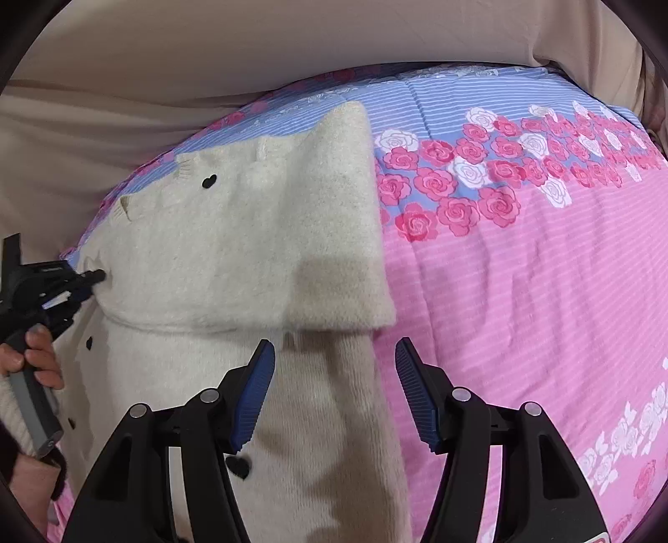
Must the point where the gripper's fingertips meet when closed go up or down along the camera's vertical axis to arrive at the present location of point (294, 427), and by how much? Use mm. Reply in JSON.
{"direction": "down", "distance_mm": 46}

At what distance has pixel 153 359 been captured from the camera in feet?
0.563

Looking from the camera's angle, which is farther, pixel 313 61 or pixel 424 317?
pixel 313 61

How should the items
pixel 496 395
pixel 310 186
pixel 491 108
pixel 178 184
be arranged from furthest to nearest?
1. pixel 178 184
2. pixel 491 108
3. pixel 310 186
4. pixel 496 395

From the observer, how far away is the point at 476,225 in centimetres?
16.2

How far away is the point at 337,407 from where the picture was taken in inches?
4.89

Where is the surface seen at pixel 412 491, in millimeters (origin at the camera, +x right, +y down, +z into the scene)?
(44, 120, 106)

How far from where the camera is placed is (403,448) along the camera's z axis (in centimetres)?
11.9

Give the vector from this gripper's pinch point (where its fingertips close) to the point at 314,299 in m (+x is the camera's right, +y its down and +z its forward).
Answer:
(-0.013, -0.026, 0.016)

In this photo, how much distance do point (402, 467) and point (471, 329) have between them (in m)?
0.088

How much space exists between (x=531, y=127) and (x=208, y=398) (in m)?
0.336

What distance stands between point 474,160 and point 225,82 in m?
0.347

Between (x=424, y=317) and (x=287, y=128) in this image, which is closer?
(x=424, y=317)

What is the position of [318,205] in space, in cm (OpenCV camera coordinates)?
(-1.0, -4.7, 15.9)

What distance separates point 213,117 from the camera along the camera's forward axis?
34.2cm

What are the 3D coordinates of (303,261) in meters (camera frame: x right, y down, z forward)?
(-0.019, -0.012, 0.157)

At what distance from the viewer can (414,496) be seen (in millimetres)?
104

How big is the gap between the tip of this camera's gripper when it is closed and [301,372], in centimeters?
2.8

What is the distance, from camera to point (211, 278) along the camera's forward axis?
185mm

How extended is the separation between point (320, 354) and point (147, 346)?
16.5cm

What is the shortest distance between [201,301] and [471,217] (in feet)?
0.690

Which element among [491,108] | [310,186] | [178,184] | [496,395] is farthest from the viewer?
[178,184]

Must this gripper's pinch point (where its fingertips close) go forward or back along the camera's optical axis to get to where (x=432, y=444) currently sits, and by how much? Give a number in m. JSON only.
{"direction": "back", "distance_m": 0.065}

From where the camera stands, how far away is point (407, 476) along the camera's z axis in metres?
0.111

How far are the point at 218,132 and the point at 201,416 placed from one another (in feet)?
1.343

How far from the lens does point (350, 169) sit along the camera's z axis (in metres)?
0.157

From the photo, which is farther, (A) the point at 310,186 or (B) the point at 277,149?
(B) the point at 277,149
